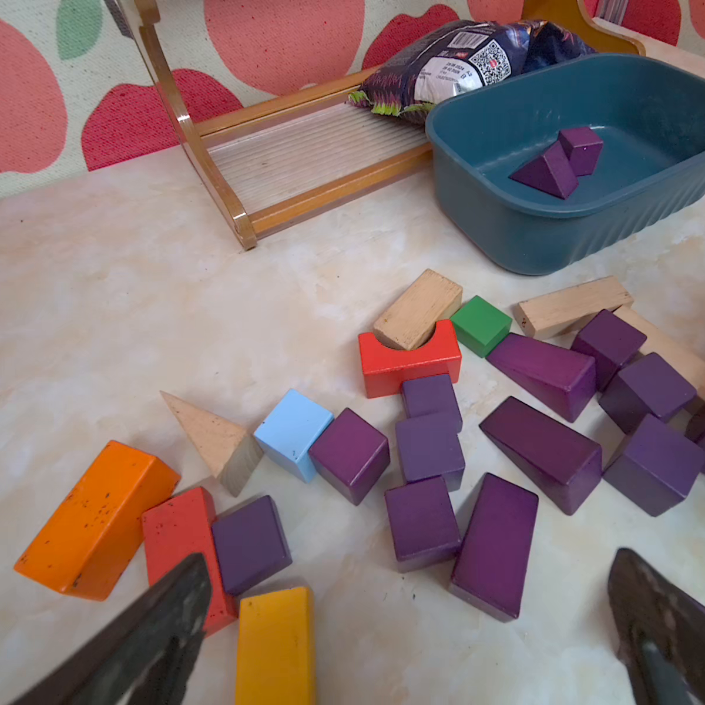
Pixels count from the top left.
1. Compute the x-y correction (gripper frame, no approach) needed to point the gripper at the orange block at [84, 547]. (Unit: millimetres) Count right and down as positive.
(-140, 64)
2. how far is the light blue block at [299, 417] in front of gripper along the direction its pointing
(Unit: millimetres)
104
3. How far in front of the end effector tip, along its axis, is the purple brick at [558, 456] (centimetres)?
9.2
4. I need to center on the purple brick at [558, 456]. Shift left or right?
right
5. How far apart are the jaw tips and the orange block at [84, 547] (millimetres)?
163
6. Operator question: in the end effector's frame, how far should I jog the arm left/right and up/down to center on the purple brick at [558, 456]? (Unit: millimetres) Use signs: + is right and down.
(78, 50)
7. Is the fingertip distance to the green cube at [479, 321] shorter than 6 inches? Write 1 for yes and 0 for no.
0
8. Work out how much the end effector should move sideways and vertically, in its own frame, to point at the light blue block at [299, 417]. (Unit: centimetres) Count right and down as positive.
(-5.4, 3.6)
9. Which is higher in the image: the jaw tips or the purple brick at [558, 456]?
the purple brick at [558, 456]
